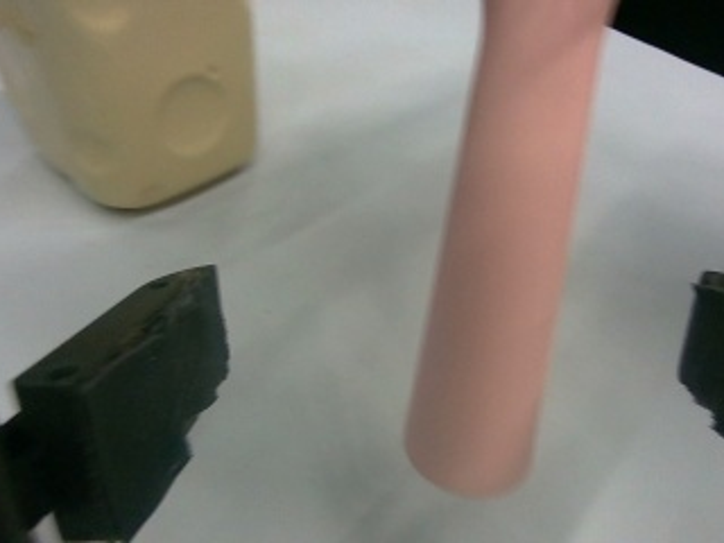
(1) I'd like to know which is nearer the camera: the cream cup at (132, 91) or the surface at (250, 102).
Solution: the cream cup at (132, 91)
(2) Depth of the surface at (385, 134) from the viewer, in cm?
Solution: 28.6 centimeters
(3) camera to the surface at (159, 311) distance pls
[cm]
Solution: 7.6 centimeters
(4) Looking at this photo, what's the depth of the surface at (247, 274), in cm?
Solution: 20.7 centimeters
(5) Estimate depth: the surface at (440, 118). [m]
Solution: 0.306 meters
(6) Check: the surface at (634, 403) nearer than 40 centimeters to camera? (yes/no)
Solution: yes
